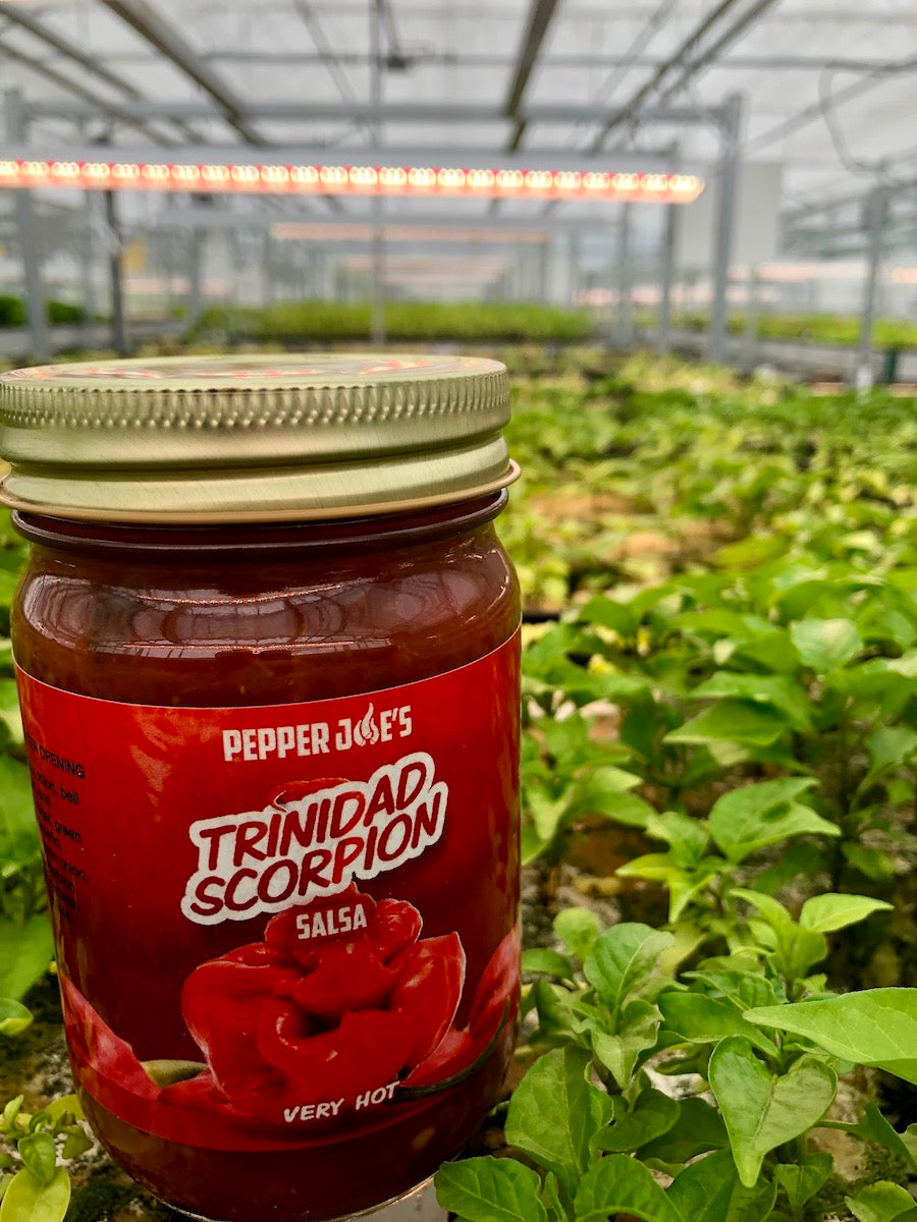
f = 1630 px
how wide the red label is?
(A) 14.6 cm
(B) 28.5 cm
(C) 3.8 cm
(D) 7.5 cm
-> D
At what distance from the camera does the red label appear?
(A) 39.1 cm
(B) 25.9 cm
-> B
